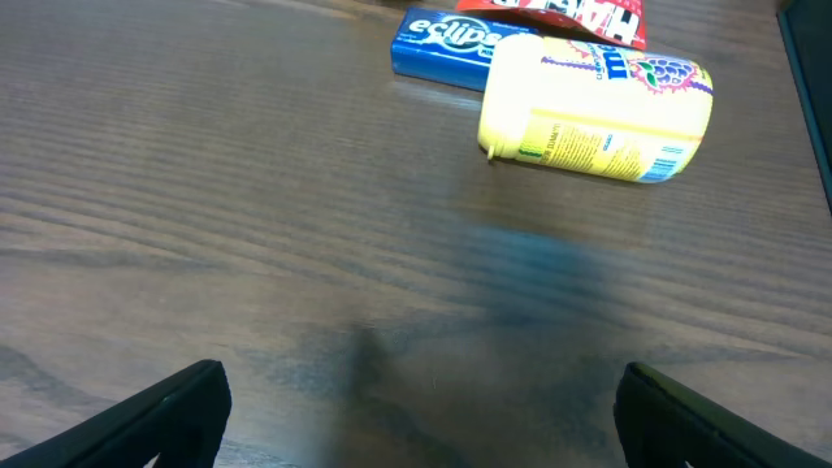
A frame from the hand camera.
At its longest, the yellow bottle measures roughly 9.2 cm.
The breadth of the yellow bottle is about 5.4 cm.
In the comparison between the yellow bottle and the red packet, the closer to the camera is the yellow bottle.
